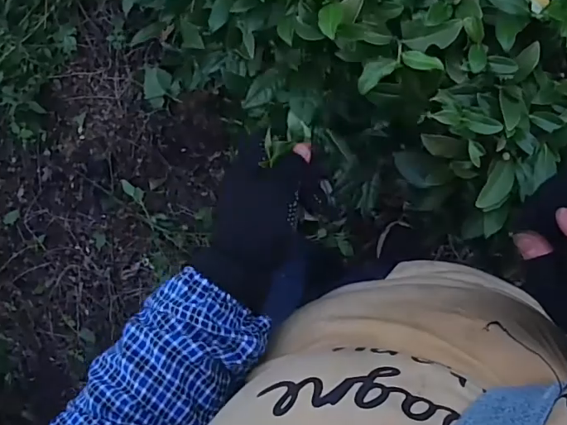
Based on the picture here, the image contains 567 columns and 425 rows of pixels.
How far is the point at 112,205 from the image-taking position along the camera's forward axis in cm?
127.1

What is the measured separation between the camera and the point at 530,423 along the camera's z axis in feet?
0.636

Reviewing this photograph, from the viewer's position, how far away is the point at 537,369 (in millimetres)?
266

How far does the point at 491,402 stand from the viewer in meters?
0.220

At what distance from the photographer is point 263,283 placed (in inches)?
15.13

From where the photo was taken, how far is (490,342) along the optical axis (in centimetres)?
28.4

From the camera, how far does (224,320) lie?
0.341 metres

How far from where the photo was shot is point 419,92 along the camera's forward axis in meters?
0.413

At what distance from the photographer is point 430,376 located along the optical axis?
0.230 meters

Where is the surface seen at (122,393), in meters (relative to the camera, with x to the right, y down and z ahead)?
(-0.111, 0.121, 0.318)
